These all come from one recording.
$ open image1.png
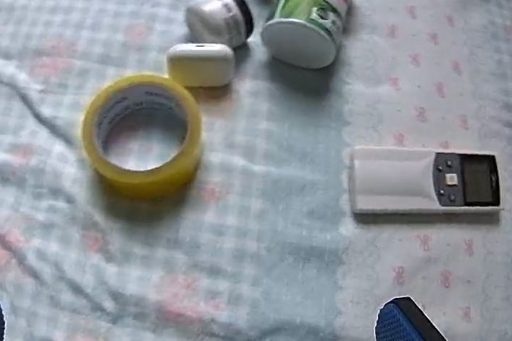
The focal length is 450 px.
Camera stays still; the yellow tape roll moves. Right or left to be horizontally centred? right
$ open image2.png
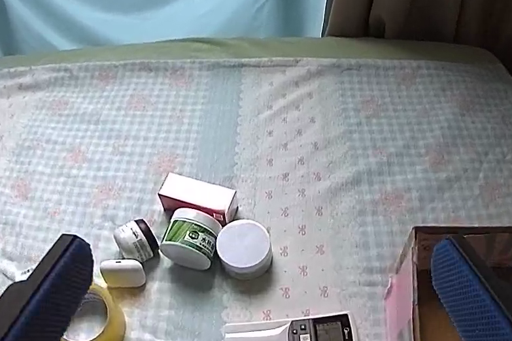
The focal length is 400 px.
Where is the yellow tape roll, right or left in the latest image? left
